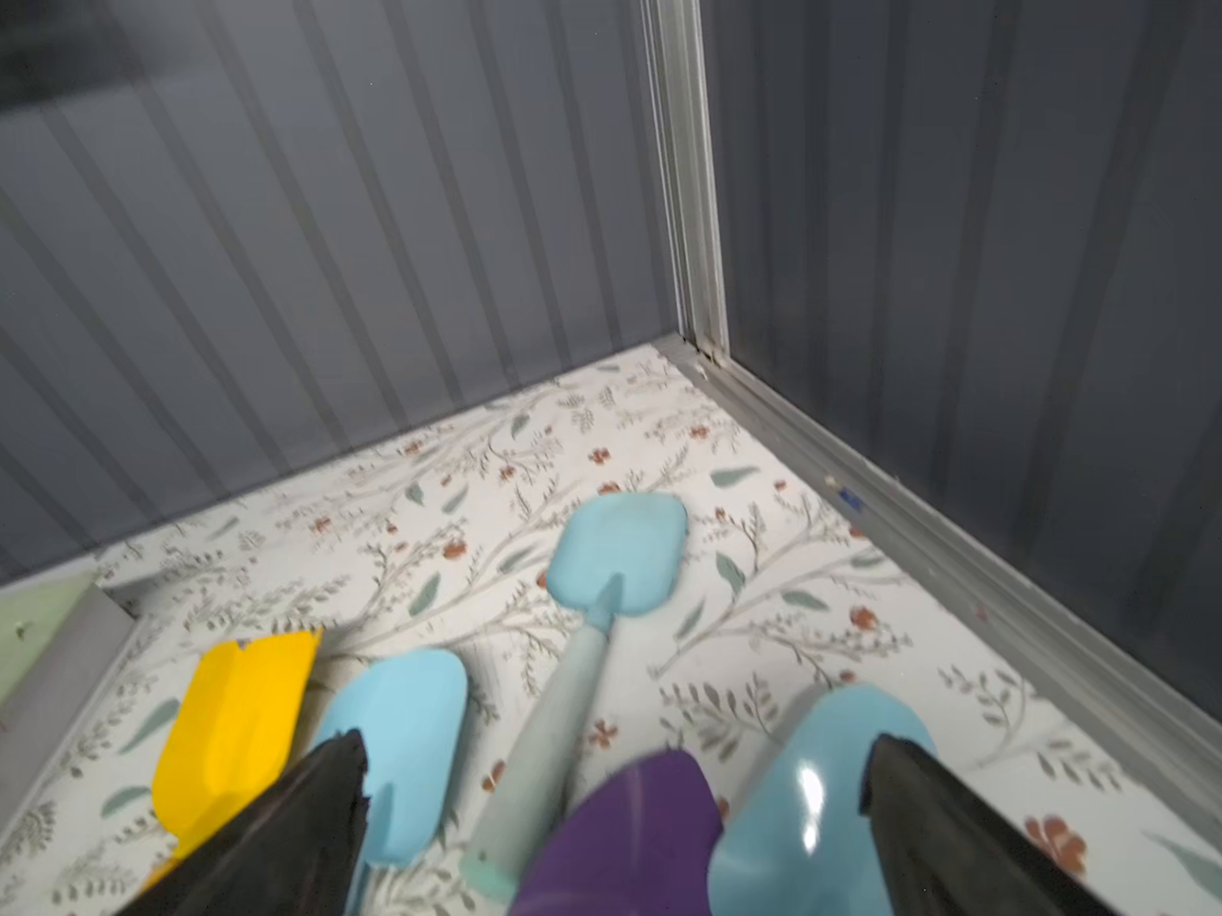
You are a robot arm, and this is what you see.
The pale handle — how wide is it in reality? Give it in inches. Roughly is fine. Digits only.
1
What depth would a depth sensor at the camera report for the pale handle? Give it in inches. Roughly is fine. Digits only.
8
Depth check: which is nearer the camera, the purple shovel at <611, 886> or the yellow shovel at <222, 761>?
purple shovel
